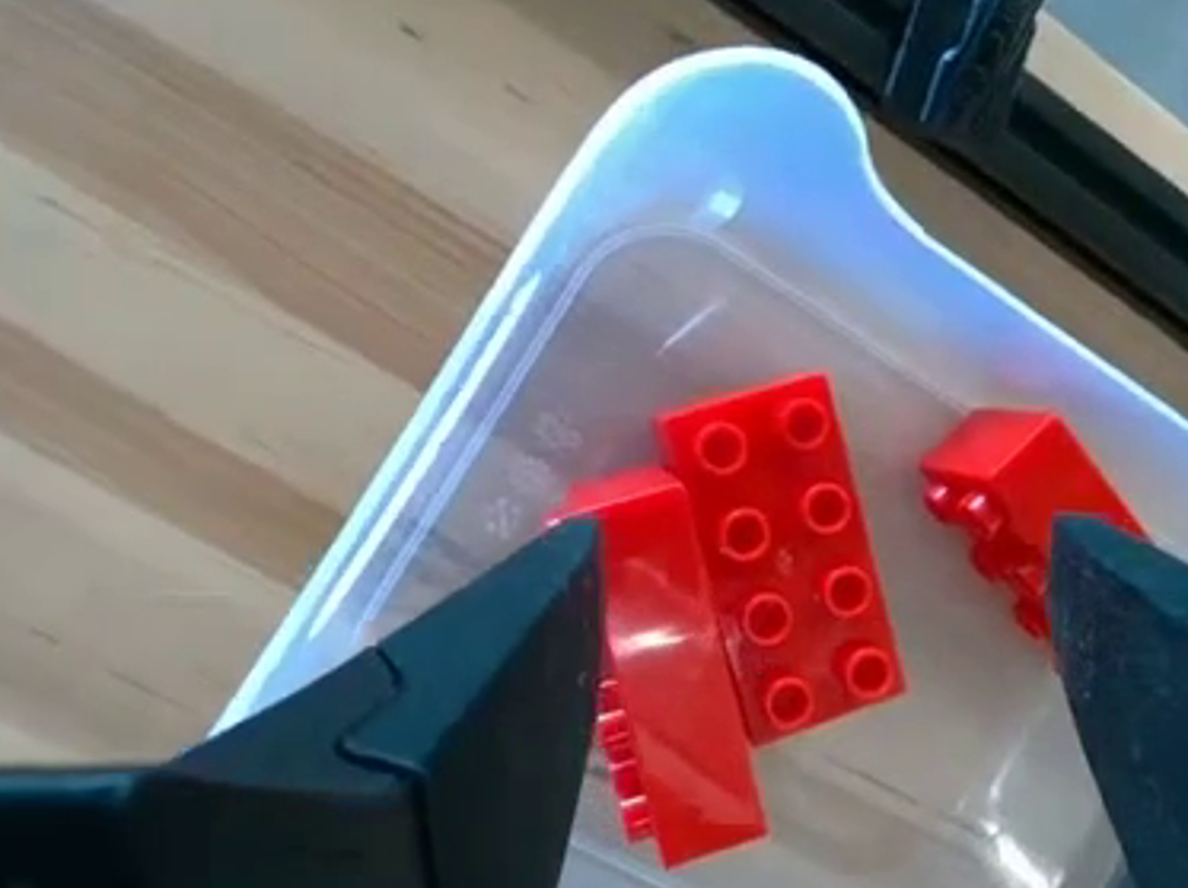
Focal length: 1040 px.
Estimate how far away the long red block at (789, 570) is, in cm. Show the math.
Actual size ≈ 6.2 cm
Endpoints: (738, 392), (831, 716)
Size in pixels = √((831 - 738)² + (716 - 392)²) = 337 px
Distance from the camera = focal length × actual size / size in pixels = 1040 × 6.2 / 337 = 19.1 cm
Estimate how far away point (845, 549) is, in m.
0.192
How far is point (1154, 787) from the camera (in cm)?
8.4
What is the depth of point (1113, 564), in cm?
9.2
